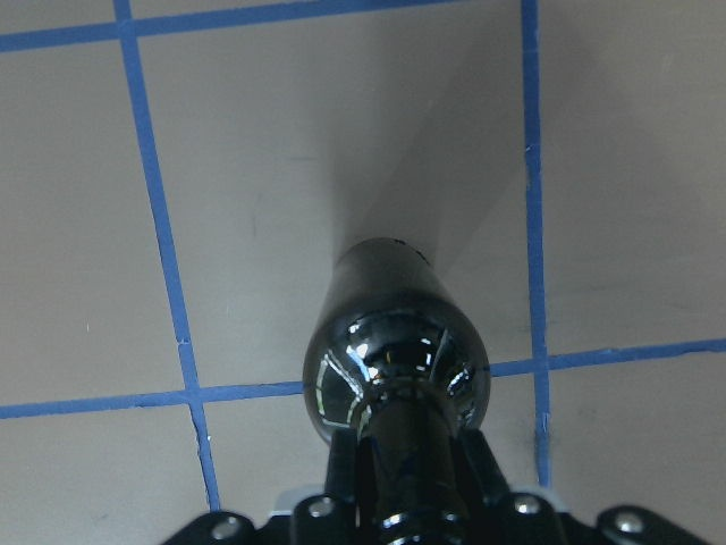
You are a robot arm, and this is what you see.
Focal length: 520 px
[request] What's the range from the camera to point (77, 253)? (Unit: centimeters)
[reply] approximately 34 centimeters
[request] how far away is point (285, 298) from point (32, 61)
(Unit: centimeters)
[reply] approximately 21 centimeters
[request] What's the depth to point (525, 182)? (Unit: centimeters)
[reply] approximately 33 centimeters
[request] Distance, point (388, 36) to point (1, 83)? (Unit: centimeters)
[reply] approximately 24 centimeters
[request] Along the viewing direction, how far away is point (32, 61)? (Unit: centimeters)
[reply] approximately 32 centimeters
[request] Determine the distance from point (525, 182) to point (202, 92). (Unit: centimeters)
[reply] approximately 21 centimeters
